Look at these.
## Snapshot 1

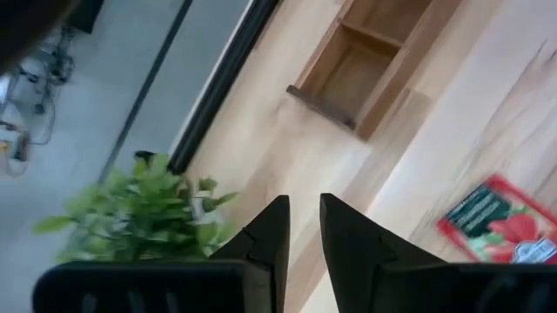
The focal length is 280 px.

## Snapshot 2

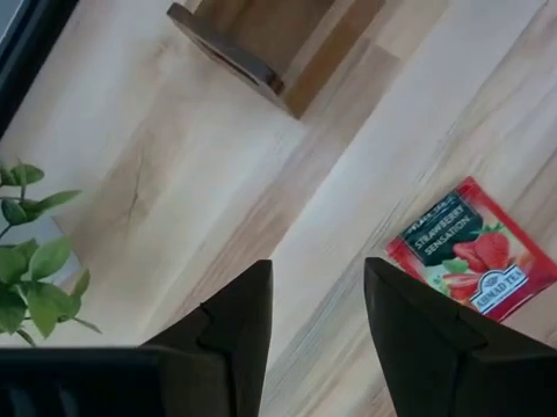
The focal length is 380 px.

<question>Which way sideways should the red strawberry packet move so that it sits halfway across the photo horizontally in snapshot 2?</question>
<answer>Left.</answer>
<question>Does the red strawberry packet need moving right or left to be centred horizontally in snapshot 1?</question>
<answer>Left.</answer>
